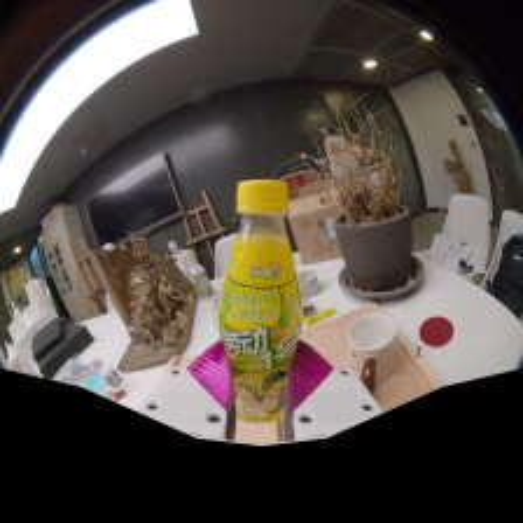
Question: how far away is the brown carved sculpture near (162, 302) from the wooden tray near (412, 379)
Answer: Roughly 75.9 centimetres.

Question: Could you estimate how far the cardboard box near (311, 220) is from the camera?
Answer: The camera is 78.6 centimetres from the cardboard box near (311, 220).

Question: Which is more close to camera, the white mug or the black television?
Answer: The white mug is the nearer one.

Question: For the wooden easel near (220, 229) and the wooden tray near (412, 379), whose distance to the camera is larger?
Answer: The wooden easel is further away.

